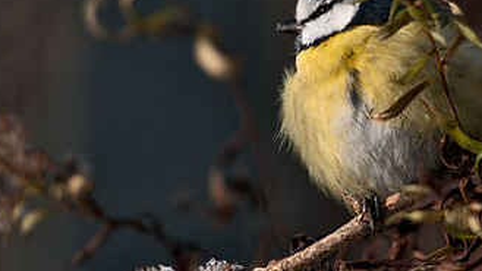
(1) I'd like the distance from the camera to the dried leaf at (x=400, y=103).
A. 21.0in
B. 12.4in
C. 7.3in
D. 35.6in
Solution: B. 12.4in
